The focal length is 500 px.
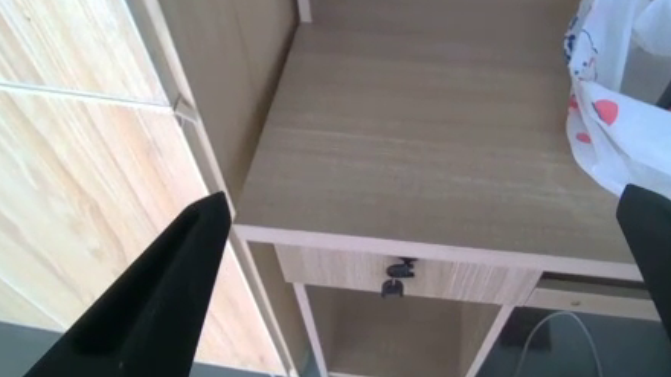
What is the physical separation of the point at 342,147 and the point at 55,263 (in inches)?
18.84

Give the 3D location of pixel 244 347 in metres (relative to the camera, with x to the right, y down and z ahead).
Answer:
(-0.158, 0.277, 0.886)

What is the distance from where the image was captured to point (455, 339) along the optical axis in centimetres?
97.9

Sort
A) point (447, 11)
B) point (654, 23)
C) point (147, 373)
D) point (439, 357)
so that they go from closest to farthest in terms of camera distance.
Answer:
point (147, 373), point (654, 23), point (447, 11), point (439, 357)

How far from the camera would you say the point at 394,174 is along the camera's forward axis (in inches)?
20.05

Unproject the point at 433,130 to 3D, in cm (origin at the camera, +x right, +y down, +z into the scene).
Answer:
(10.5, -6.1, 54.6)

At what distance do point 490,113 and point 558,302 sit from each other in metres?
0.225

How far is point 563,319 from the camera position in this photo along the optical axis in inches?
43.66

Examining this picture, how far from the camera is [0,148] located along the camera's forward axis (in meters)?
0.530

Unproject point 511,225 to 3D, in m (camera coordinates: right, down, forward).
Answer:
(0.164, 0.034, 0.465)

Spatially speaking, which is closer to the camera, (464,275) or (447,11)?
(464,275)

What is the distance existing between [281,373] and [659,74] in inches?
31.81

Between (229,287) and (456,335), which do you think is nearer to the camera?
(229,287)

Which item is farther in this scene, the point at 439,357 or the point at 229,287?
the point at 439,357

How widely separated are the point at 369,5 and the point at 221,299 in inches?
17.81

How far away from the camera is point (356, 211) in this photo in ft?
1.587

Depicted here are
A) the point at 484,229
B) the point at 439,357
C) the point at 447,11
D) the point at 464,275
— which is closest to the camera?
the point at 484,229

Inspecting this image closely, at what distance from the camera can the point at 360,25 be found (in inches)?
26.17

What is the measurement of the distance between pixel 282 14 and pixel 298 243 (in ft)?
0.959

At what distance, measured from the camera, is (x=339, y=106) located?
574 millimetres

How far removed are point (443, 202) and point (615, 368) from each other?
82.1cm

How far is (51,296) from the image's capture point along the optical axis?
2.847 ft

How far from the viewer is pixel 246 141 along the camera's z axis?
566 mm
